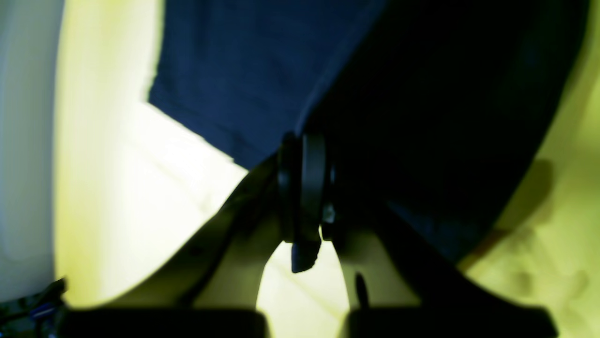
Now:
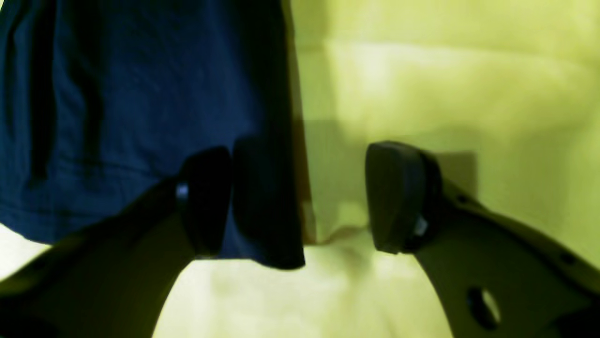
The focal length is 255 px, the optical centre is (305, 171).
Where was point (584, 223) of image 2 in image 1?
out of view
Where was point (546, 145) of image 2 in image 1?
out of view
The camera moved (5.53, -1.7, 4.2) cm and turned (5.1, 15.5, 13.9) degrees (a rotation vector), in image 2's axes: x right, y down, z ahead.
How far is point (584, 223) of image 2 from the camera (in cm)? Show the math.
Match in image 1: out of view, so can't triangulate
Depth ~ 10.6 cm
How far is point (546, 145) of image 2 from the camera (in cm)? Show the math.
Match in image 1: out of view, so can't triangulate
Depth ~ 10.6 cm
